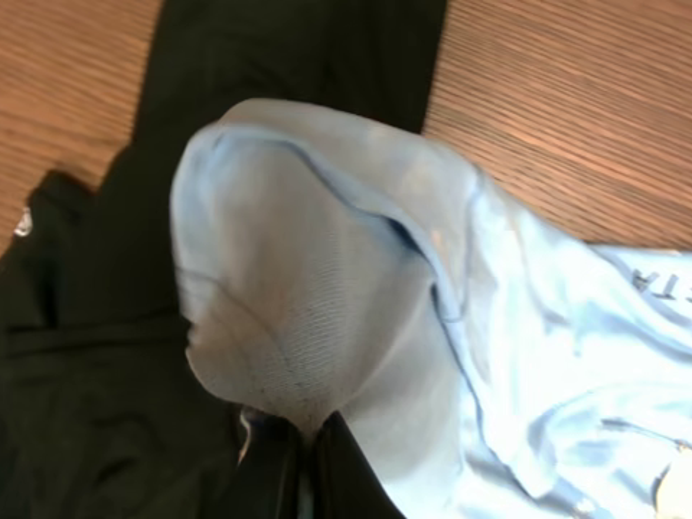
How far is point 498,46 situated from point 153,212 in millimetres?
211

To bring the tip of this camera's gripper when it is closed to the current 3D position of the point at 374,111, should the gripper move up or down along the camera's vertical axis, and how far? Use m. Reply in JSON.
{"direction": "up", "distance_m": 0.114}

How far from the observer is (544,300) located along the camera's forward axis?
279 millimetres

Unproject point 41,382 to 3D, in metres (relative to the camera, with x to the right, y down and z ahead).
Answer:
(-0.187, 0.076, 0.272)

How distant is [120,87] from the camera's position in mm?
264

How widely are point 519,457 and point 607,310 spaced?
10.3 centimetres

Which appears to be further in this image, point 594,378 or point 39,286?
point 594,378

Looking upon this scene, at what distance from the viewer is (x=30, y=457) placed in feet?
0.913

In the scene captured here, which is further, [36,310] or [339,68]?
[36,310]

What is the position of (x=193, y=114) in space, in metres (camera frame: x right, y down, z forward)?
(-0.084, -0.080, 0.252)

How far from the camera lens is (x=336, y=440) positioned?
75 mm

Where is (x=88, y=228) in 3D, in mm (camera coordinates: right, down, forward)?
(-149, -18, 260)

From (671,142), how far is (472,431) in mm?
197

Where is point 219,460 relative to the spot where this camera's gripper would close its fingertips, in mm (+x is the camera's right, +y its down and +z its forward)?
(-67, 85, 176)

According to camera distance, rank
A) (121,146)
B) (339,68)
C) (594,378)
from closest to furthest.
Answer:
(339,68) → (121,146) → (594,378)

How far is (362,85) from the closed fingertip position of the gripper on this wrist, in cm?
20.2

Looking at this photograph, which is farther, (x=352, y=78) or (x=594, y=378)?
(x=594, y=378)

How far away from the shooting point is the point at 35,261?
0.263 m

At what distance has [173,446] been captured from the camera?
0.270 metres

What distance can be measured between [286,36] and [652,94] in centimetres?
19.8

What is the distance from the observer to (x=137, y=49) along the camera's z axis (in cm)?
26.1

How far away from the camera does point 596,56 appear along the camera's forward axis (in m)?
0.260

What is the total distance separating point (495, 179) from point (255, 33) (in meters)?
0.153

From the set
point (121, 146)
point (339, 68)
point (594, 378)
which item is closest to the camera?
point (339, 68)

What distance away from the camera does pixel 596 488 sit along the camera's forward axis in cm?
30.1

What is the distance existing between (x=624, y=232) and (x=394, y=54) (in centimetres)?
16.2

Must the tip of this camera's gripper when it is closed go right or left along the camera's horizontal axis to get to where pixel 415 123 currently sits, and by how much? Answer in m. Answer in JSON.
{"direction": "right", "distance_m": 0.046}
